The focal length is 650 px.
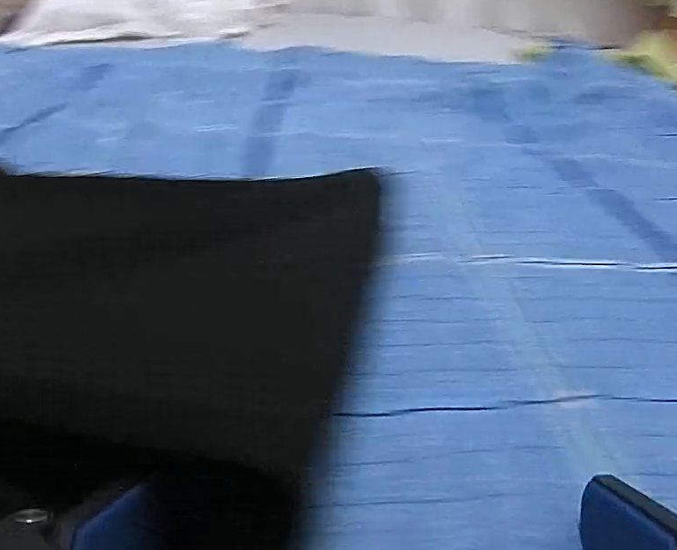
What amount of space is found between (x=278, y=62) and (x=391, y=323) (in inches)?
20.61

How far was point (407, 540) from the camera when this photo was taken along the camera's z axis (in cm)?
14.2

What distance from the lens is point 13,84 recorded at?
2.007ft

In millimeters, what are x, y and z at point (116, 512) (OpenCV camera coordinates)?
(-36, 37, 98)

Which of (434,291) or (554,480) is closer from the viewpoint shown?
(554,480)

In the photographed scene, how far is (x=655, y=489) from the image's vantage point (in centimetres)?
15.3

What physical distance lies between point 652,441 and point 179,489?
0.433ft

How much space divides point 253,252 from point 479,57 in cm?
95.8

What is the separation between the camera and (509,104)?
24.03 inches

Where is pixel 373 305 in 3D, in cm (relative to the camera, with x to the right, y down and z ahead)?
(1.2, 1.1, 23.2)

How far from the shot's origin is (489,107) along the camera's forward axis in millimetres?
602

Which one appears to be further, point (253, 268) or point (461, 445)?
point (253, 268)

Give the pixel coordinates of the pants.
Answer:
(38, 303)

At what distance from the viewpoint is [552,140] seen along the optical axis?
1.704 feet

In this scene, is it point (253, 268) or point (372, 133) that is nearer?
point (253, 268)

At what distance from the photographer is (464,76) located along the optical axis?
2.375 feet

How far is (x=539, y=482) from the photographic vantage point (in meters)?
0.159

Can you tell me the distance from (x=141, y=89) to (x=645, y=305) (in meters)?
0.490
